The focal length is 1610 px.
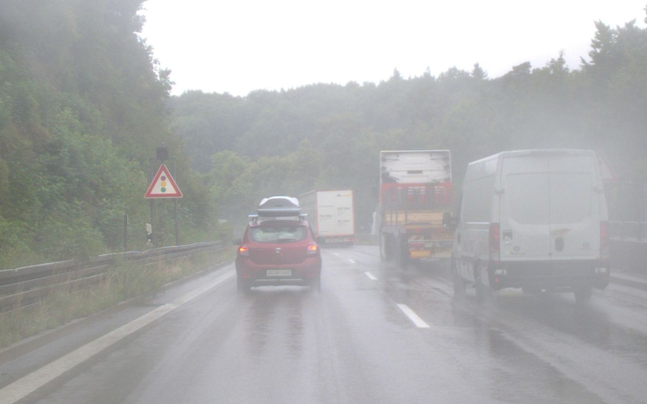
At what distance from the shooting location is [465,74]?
50861mm

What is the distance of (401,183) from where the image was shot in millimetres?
56429

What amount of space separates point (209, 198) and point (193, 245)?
5.01 ft

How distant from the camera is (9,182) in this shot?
45237 mm

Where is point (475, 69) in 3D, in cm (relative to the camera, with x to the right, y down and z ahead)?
(479, -414, 5087)

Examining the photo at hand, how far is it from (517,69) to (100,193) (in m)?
13.6

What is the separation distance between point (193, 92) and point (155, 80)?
47.5 inches

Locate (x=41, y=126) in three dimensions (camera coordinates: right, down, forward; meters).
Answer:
(-9.56, -2.55, 54.49)

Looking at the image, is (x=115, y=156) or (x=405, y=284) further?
(x=115, y=156)

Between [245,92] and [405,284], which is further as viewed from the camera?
[245,92]

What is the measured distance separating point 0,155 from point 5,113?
1.93 meters

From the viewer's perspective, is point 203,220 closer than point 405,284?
No

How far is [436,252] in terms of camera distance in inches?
1692

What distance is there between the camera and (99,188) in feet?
161

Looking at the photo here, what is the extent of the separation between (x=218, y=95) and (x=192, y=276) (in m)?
5.55

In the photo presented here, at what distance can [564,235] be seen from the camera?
25.3 m

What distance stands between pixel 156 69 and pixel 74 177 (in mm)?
5477

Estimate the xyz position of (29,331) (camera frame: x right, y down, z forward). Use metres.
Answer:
(-3.35, 1.46, 18.29)

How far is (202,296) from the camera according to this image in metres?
49.2

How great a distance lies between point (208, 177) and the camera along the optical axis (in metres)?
49.2

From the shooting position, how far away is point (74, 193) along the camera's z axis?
1997 inches
